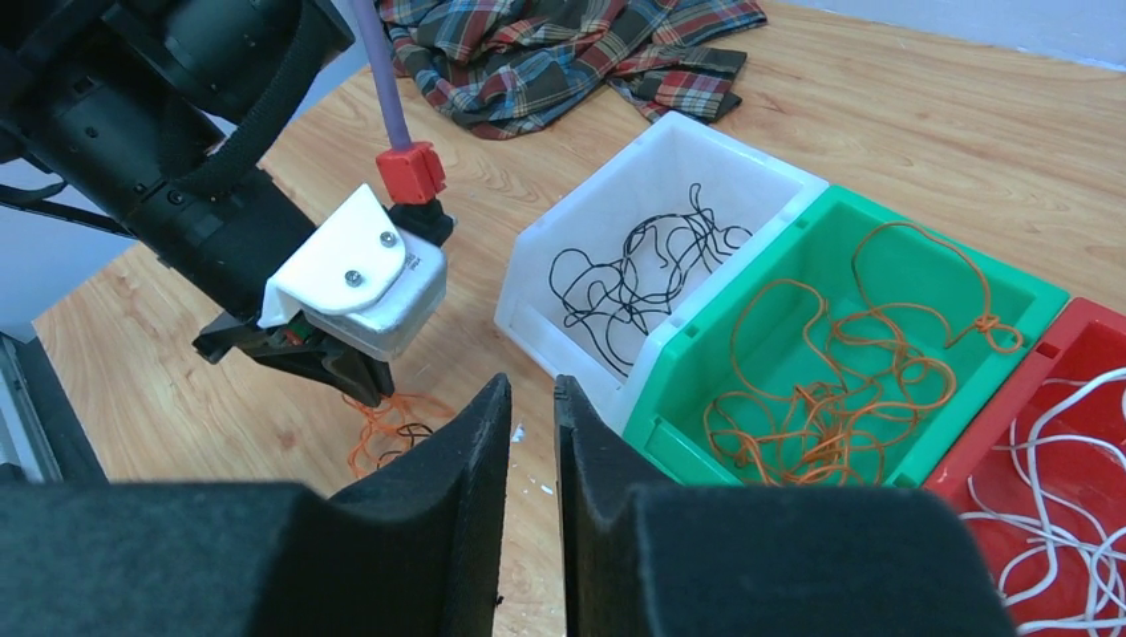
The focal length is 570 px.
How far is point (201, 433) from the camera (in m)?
0.429
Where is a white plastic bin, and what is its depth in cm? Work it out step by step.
Location: (756, 191)
Endpoints: (542, 366), (734, 139)
Size in the image = sqrt((734 - 542)^2 + (366 - 139)^2) = 297 px
Physical size ≈ 18.5 cm
Depth = focal length * physical size / size in the image = 570 * 18.5 / 297 = 35.5 cm
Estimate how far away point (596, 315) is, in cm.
39.5
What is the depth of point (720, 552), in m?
0.031
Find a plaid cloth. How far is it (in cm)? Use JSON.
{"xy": [506, 60], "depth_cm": 56.6}
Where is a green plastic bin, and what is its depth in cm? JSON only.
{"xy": [912, 272], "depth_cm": 30.4}
